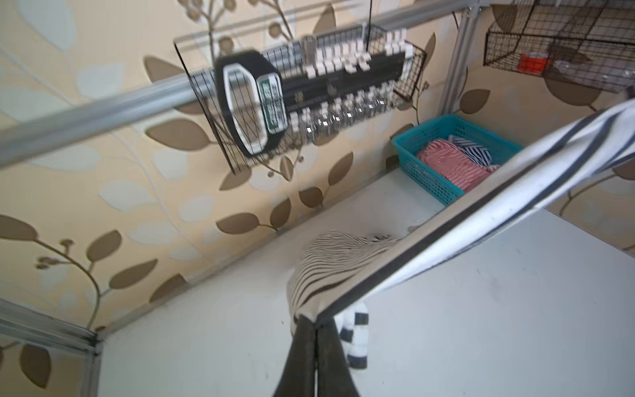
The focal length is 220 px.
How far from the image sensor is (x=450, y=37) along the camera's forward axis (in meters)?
0.63

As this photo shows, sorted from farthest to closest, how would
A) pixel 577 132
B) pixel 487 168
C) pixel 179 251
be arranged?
pixel 487 168 → pixel 179 251 → pixel 577 132

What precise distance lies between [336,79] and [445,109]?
61.9cm

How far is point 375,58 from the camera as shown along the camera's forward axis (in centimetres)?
34.3

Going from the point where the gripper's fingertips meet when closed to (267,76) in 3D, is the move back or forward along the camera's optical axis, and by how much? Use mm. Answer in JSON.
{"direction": "forward", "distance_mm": 186}

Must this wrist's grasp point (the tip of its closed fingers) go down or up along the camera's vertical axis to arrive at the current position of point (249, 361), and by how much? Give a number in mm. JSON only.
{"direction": "down", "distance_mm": 261}

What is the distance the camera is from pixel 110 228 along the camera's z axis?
1.440 feet

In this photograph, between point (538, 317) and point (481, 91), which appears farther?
point (481, 91)

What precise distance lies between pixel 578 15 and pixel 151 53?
2.531 ft

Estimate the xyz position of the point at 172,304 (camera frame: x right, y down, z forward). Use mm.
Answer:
(-364, 249, 559)

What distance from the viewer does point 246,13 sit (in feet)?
1.20

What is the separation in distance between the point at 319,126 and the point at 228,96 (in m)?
0.15

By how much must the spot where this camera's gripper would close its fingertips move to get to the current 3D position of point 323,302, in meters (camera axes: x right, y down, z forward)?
(0.004, -0.009, 0.001)

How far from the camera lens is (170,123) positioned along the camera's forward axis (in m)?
0.39

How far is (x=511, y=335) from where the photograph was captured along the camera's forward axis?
0.42 m

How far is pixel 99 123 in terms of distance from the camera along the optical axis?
0.34 meters

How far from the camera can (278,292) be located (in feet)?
1.77

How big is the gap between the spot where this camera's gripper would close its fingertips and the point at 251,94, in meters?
0.27

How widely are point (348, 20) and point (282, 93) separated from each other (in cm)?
27.8

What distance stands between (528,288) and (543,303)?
0.106 ft

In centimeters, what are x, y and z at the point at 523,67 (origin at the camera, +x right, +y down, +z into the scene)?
(43.4, -25.6, 46.4)

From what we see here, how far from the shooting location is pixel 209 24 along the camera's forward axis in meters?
0.35

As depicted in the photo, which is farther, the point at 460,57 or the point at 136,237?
the point at 460,57

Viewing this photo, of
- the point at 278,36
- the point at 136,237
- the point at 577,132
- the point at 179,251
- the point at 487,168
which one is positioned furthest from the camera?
the point at 487,168

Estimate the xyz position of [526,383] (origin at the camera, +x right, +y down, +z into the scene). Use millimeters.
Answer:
(357, 294, 377)

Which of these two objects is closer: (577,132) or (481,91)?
(577,132)

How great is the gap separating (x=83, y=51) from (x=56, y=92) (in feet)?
0.22
